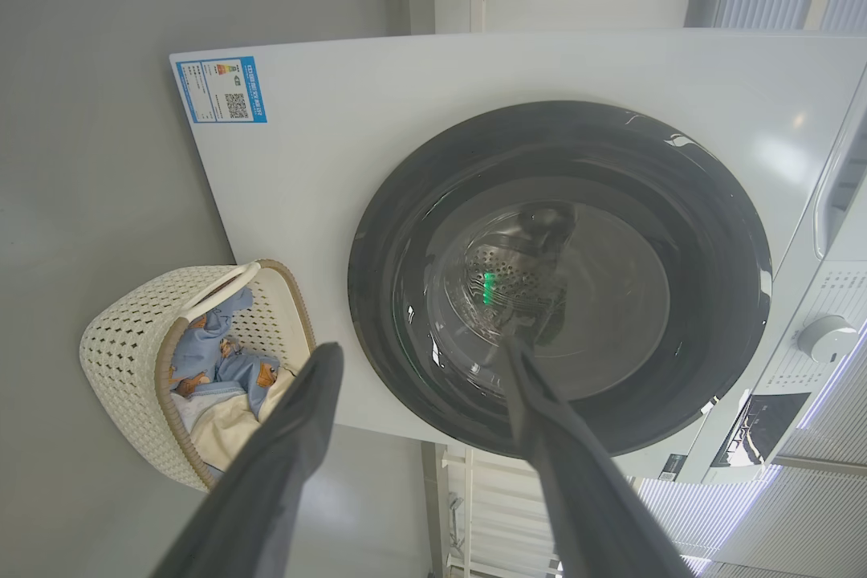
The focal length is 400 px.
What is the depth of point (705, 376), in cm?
44.6
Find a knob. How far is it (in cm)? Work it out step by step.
Pixel: (829, 338)
Endpoints: (811, 357), (846, 320)
Apparent size = sqrt((846 - 811)^2 + (357 - 320)^2) = 51 px
Actual size: about 5.3 cm
Distance from the camera = focal length * actual size / apparent size = 400 * 5.3 / 51 = 41.6 cm
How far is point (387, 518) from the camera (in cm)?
134.6
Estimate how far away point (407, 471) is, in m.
1.530
